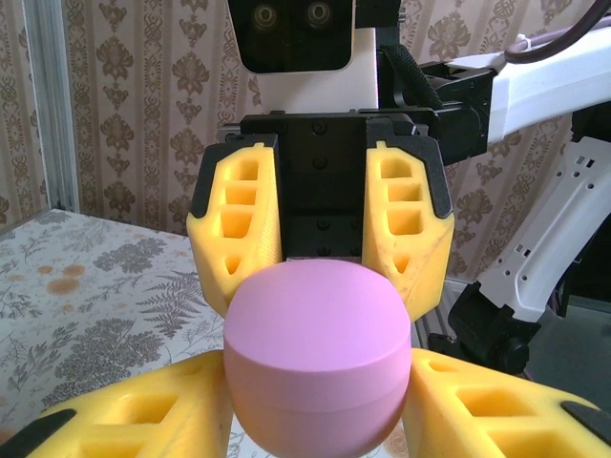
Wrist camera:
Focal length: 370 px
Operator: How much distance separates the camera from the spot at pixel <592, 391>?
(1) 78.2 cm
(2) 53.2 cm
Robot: 2
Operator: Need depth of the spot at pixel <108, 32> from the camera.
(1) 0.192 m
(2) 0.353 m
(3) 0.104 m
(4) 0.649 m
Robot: 4
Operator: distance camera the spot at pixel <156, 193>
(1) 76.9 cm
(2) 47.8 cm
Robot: 1
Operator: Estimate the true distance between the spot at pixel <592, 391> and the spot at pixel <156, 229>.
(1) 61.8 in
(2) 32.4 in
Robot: 2
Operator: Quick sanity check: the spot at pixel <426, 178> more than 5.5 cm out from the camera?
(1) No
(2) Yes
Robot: 2
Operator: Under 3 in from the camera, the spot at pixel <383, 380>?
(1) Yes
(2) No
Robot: 1
